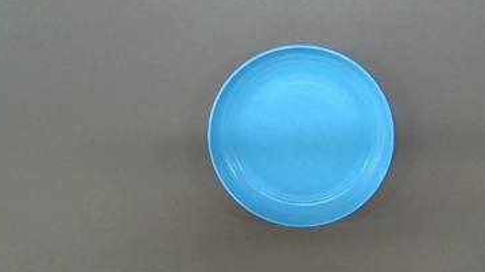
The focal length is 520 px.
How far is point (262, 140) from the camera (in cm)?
57.3
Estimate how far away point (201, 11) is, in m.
0.55
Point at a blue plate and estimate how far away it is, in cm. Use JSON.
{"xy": [302, 121], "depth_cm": 57.0}
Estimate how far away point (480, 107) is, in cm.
57.1
